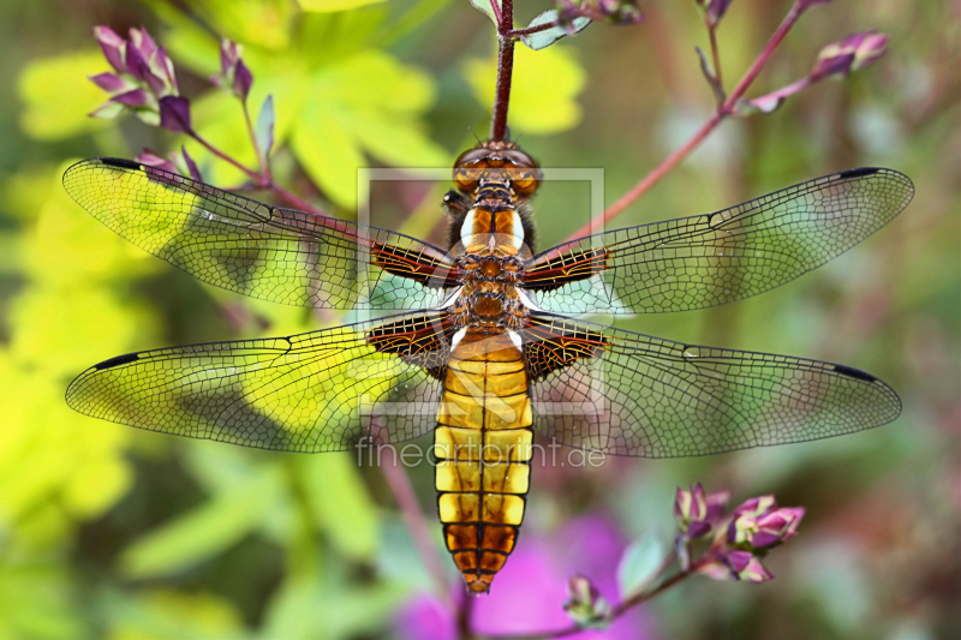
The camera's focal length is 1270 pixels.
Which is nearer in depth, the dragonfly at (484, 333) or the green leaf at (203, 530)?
dragonfly
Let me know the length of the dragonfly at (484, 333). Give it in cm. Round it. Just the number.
7
